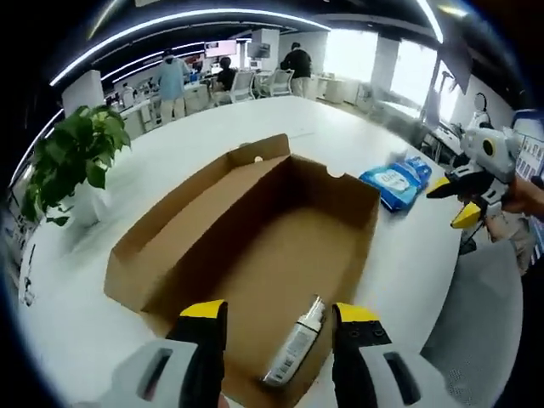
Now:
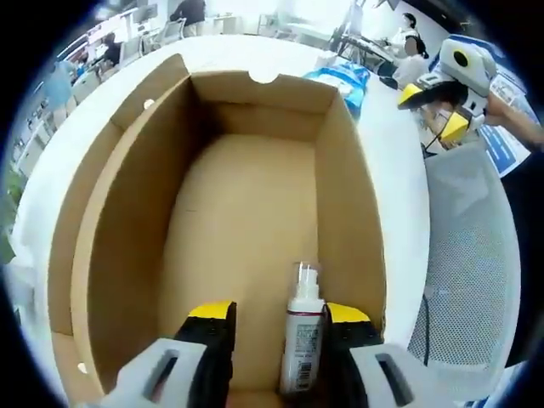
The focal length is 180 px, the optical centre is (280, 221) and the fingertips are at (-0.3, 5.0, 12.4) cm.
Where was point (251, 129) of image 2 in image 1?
[322, 205]
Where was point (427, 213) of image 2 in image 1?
[442, 300]
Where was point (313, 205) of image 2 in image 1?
[340, 276]
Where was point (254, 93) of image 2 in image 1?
[327, 181]
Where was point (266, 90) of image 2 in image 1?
[335, 182]
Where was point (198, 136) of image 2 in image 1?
[285, 197]
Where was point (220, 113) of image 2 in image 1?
[304, 187]
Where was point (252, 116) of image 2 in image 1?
[324, 196]
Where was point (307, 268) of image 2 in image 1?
[320, 301]
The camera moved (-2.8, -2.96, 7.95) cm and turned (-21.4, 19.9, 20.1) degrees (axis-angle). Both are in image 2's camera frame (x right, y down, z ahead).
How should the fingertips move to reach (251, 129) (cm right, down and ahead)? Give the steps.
Match in image 1: (322, 205)
Lens distortion: too large to triangulate
Depth by eye ~ 19.5 cm
Right of the camera ~ -3.6 cm
Down from the camera ~ -11.2 cm
From the fingertips = (right, down, depth) - fingertips = (-3.6, -11.2, 19.5) - (-0.3, 5.0, 12.4) = (-3.3, -16.2, 7.1) cm
If I closed now, would that point be between the fingertips? no
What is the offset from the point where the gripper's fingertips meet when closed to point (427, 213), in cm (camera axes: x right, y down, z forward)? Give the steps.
Match in image 1: (442, 300)
Lens distortion: too large to triangulate
Depth by eye ~ 22.0 cm
Right of the camera ~ 23.8 cm
Down from the camera ~ -1.3 cm
From the fingertips = (right, down, depth) - fingertips = (23.8, -1.3, 22.0) - (-0.3, 5.0, 12.4) = (24.1, -6.3, 9.6) cm
If I closed now, would that point be between the fingertips? no
